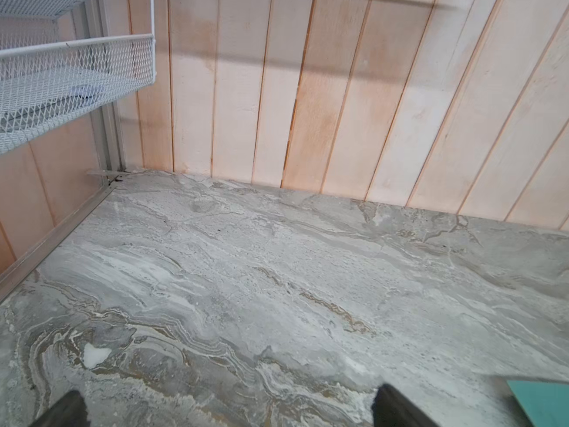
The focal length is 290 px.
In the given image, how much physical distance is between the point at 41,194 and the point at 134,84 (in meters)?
0.18

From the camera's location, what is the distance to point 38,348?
7.30 inches

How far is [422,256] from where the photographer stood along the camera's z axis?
379 millimetres

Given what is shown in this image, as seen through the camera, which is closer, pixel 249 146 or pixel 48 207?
pixel 48 207

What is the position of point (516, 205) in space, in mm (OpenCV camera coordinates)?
(340, -9, 521)

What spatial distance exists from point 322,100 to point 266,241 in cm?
22.0

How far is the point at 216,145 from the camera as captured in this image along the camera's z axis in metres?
0.47

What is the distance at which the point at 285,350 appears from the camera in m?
0.23

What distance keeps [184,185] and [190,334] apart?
0.25m

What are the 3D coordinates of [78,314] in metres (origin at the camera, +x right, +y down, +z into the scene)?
(-0.174, 0.080, 0.215)

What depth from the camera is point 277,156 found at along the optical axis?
48.2 centimetres

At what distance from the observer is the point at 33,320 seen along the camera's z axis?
7.94 inches

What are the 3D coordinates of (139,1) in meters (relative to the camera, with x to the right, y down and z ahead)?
(-0.198, -0.267, 0.382)

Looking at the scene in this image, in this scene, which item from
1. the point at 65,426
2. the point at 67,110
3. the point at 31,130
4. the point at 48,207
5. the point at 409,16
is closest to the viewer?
the point at 65,426

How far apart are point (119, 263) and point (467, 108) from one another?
1.578 feet

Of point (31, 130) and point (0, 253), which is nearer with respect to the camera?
point (31, 130)

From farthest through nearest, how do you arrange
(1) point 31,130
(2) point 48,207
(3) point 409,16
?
(3) point 409,16
(2) point 48,207
(1) point 31,130

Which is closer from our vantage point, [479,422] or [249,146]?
[479,422]

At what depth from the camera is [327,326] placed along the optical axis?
0.26 meters

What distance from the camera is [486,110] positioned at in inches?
18.09

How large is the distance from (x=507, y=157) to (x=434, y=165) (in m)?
0.09

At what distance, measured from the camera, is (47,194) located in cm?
33.0

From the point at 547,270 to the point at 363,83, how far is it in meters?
0.30
